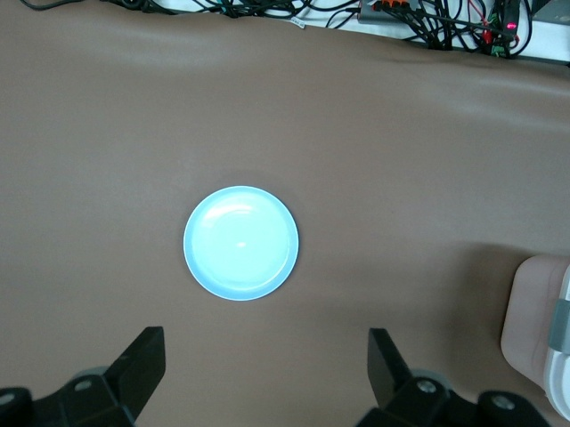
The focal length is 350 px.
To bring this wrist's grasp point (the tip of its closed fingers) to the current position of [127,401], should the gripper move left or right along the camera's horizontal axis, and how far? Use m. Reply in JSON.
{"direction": "left", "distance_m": 0.044}

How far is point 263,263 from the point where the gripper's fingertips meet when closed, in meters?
0.407

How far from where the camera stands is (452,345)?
0.576 meters

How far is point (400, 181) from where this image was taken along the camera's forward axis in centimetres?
58.5

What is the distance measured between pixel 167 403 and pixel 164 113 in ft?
1.580

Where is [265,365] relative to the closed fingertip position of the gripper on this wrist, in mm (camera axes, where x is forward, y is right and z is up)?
(403, -26, -182)

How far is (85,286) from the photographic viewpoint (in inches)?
22.28

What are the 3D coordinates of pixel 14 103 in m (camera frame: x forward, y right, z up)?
(0.574, -0.458, 0.191)

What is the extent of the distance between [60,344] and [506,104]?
0.856m

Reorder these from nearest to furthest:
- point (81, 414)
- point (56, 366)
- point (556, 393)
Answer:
point (81, 414) → point (556, 393) → point (56, 366)

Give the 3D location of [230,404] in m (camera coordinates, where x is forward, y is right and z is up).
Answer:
(0.564, -0.095, -0.308)

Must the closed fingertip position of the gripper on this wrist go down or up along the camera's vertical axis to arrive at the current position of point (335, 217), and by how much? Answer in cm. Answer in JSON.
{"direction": "up", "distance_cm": 6.2}

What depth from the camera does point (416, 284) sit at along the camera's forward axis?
579 mm

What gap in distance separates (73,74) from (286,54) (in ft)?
1.188

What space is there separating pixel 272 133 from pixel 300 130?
0.047m

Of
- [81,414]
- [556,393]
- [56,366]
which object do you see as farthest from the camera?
[56,366]

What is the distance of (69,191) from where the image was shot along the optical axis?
0.571 m

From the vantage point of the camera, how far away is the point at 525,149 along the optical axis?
1.942 feet

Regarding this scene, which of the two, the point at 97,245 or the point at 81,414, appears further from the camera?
the point at 97,245

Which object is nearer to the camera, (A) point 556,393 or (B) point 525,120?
(A) point 556,393

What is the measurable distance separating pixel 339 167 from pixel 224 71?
25.5 cm

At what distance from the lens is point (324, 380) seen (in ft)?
1.866

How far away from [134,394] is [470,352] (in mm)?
604

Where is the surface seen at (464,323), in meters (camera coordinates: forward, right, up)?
(0.578, 0.298, -0.179)

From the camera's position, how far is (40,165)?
0.572m

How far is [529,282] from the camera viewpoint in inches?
20.69

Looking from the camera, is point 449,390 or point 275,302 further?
point 275,302
